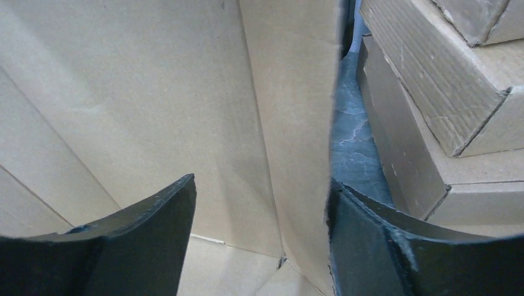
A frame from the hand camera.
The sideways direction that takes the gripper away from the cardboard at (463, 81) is left.
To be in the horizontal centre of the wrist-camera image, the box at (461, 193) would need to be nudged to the left.
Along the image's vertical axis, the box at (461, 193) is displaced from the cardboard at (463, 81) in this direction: down.
